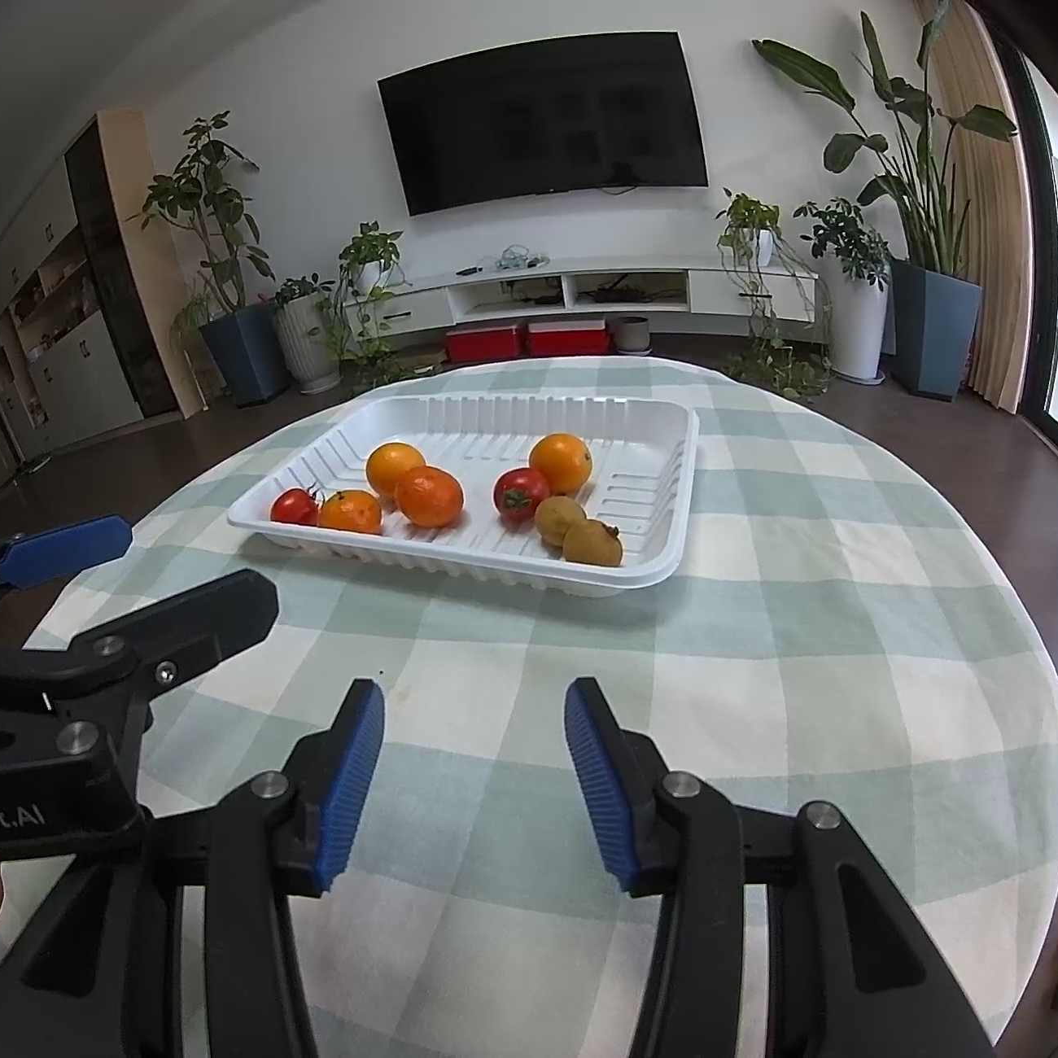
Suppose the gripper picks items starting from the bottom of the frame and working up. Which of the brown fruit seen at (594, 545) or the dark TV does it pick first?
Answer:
the brown fruit
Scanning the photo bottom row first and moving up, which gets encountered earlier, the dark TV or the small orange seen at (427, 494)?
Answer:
the small orange
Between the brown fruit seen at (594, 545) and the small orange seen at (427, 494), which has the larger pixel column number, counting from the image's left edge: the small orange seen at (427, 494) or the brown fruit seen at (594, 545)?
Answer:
the brown fruit
